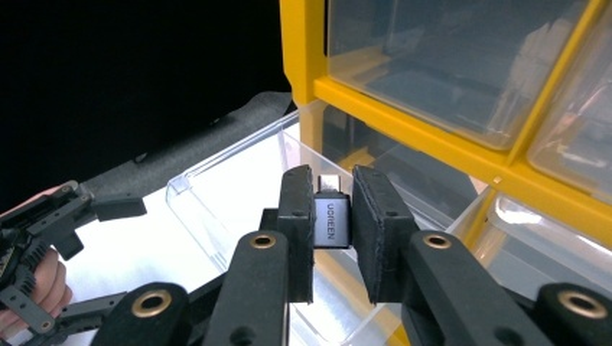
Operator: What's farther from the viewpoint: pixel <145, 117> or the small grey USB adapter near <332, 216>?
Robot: Pixel <145, 117> is further.
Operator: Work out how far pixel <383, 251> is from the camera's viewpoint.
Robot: I'd say 7.5 cm.
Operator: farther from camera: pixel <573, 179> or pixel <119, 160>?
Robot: Looks like pixel <119, 160>.
